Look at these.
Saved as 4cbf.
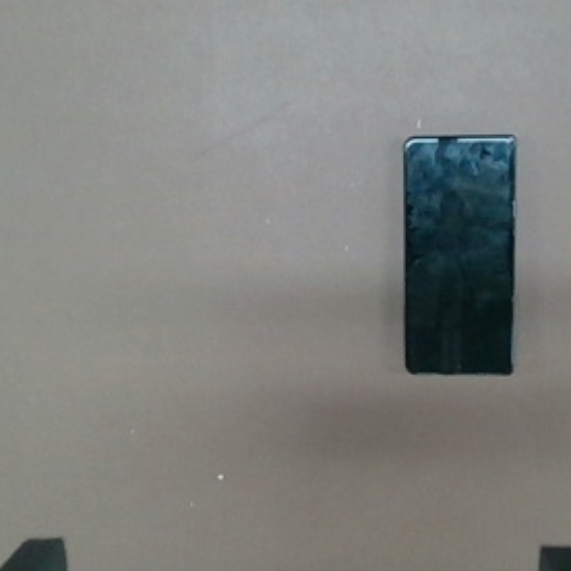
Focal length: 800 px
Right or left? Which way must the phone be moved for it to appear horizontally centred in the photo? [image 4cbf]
left
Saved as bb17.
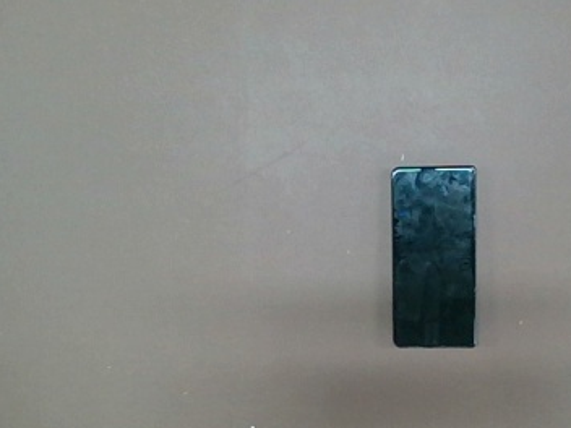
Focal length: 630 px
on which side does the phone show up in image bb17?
right
